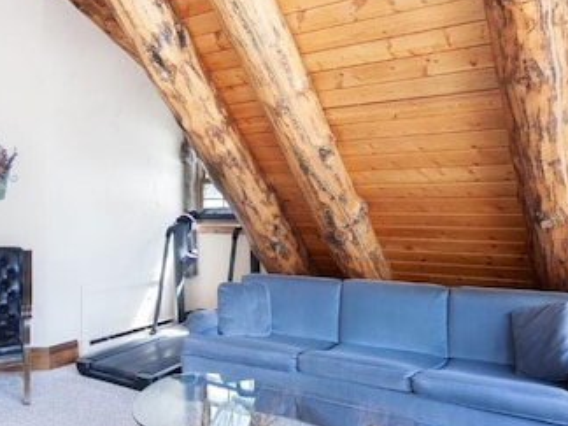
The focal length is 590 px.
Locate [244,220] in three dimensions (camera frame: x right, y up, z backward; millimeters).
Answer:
(-306, -52, -4360)

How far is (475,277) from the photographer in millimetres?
4412

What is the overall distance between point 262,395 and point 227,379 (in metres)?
0.30

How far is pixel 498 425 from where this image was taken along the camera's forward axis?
317 cm

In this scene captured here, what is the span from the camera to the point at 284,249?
453 centimetres

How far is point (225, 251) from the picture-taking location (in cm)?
614

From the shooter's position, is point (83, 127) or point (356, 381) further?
point (83, 127)

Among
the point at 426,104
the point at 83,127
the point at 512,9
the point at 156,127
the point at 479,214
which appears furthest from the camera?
the point at 156,127

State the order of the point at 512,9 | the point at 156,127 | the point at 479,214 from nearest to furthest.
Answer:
the point at 512,9
the point at 479,214
the point at 156,127

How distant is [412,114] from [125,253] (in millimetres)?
2987

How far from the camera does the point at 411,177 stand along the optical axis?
3.72m

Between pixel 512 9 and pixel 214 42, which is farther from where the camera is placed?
pixel 214 42

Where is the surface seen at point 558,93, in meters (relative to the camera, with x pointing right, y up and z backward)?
(1.14, 0.51, -2.77)

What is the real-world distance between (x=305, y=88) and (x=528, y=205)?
132 cm

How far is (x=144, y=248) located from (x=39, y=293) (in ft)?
4.18

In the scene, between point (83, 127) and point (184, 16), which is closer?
point (184, 16)

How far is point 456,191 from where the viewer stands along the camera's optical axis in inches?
147

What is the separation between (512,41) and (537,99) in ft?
1.03

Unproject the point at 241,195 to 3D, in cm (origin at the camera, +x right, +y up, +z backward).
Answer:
(-32, 12, -416)

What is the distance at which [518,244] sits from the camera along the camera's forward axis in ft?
13.1

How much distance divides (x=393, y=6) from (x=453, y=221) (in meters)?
1.59

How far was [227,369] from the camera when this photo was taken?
3.80 m

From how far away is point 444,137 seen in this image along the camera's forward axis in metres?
3.40
